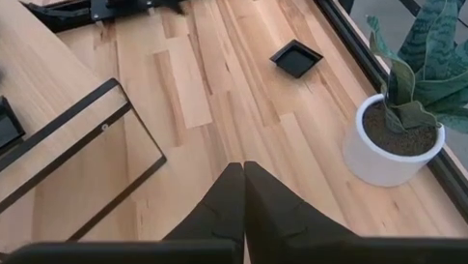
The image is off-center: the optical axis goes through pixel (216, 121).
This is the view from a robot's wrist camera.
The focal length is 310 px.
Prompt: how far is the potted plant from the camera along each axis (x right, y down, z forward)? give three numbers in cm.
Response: [21.7, -5.3, 29.4]

